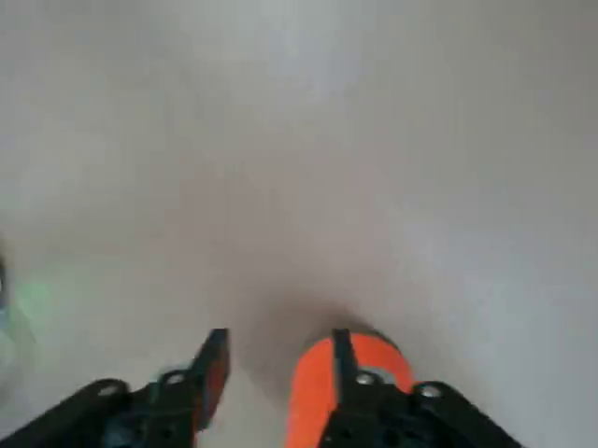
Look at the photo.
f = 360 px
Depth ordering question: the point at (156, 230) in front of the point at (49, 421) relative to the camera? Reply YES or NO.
NO
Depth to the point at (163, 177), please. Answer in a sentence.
The range from the camera to the point at (163, 177) is 50.6 cm.
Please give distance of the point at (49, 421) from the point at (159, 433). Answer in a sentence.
Measured point to point, the point at (49, 421) and the point at (159, 433) are 3.4 cm apart.
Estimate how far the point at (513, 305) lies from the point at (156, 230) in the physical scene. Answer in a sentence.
A straight line from the point at (156, 230) to the point at (513, 305) would be 51.8 cm long.
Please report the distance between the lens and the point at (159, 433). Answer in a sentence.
Relative to the camera, the point at (159, 433) sits at a depth of 7.7 cm.
